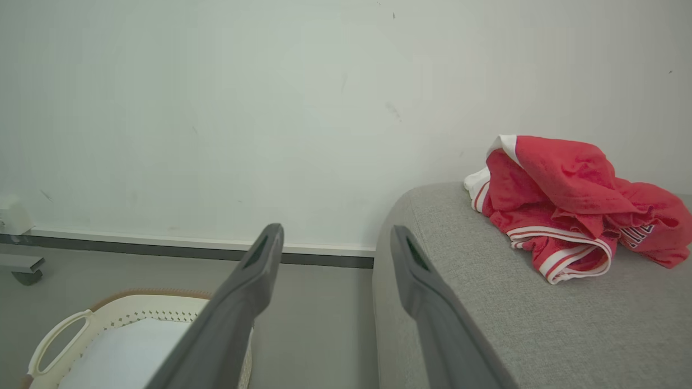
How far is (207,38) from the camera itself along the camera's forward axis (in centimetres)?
51.6

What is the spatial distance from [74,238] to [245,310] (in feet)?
3.327

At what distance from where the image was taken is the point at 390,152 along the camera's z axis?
60.9 centimetres

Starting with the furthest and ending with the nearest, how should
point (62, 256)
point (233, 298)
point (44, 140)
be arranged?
point (62, 256)
point (44, 140)
point (233, 298)

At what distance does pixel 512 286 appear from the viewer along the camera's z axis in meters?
0.260

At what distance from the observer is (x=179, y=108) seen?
1.891ft

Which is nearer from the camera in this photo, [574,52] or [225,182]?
[574,52]

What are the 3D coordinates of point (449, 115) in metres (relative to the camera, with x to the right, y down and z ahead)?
(0.210, -0.162, 0.568)

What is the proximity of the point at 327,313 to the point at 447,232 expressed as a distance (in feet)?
1.320

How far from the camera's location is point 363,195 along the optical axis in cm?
66.1

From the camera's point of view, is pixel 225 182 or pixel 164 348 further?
pixel 225 182

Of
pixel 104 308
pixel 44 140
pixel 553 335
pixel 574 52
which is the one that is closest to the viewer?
pixel 553 335

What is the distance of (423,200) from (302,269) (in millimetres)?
447

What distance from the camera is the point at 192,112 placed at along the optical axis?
57.9 cm

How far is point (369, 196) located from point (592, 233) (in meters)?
0.452

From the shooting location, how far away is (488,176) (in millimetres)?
413

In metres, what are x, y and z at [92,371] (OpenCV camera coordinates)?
(-0.415, 0.288, 0.388)

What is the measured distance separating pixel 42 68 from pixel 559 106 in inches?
42.51

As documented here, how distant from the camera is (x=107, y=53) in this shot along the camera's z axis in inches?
20.76

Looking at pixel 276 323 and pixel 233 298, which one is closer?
pixel 233 298

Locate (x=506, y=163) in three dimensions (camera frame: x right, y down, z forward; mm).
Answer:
(189, -37, 325)

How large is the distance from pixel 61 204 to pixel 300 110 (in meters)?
0.728

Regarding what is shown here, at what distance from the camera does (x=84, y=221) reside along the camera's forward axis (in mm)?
719
